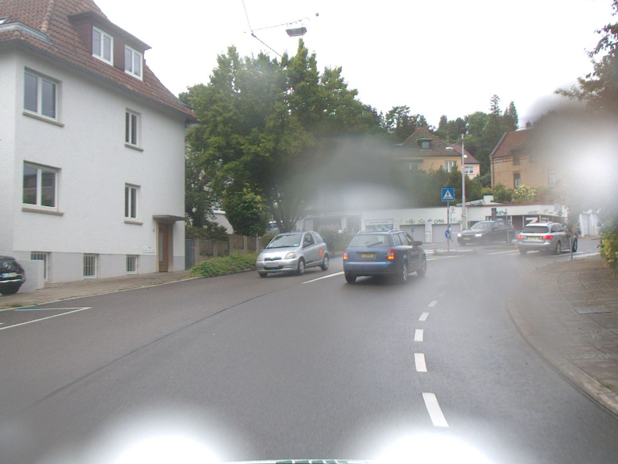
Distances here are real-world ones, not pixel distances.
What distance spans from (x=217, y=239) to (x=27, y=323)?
23.2m

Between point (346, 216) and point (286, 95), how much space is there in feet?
108

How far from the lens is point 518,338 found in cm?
919

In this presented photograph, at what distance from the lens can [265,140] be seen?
28.4 metres

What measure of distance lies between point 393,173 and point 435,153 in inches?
551

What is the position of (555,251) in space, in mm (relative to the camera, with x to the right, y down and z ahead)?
(11395, 882, 29180)

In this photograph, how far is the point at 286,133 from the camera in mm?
28850

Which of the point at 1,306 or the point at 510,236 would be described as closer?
the point at 1,306

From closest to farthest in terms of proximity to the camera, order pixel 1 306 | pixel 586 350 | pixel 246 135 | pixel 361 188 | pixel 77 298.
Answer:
1. pixel 586 350
2. pixel 1 306
3. pixel 77 298
4. pixel 246 135
5. pixel 361 188

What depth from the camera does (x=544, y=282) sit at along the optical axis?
16.0 m

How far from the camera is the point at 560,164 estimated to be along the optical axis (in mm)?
10065

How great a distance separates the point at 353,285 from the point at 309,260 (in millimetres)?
5979

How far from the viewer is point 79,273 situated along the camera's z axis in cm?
2257

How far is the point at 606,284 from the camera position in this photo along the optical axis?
14374 millimetres

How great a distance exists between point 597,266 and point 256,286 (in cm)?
1040

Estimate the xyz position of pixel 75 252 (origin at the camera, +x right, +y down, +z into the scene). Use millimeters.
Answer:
(-8472, 694, 22409)

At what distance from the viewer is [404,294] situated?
1458 centimetres

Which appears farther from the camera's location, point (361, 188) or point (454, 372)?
point (361, 188)

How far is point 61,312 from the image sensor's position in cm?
1317

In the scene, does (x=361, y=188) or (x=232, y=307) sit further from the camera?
(x=361, y=188)

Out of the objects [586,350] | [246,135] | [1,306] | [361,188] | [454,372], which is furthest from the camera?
[361,188]

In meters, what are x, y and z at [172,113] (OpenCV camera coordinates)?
(-6.41, -5.32, 29.07)

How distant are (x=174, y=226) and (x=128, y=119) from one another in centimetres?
550
